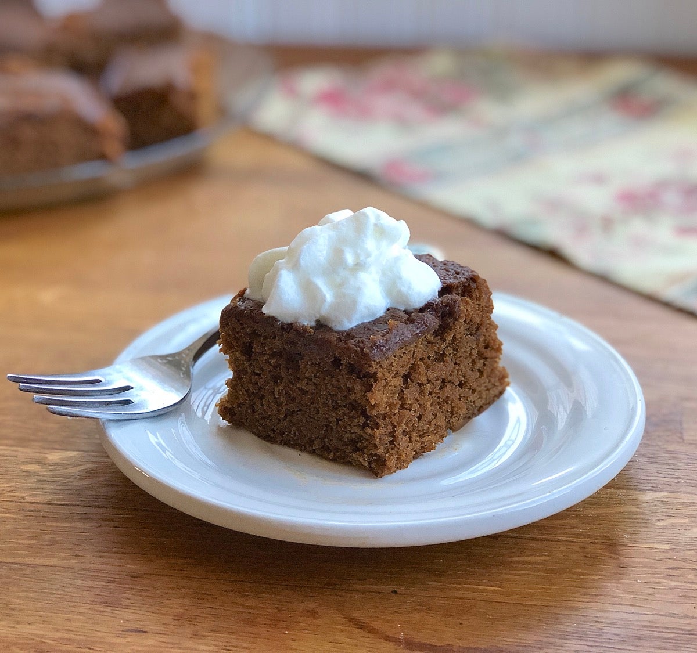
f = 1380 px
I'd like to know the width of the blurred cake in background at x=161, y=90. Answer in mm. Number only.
62
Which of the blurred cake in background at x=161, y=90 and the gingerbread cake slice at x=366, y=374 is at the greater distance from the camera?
blurred cake in background
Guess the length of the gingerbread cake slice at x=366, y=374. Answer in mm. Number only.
88
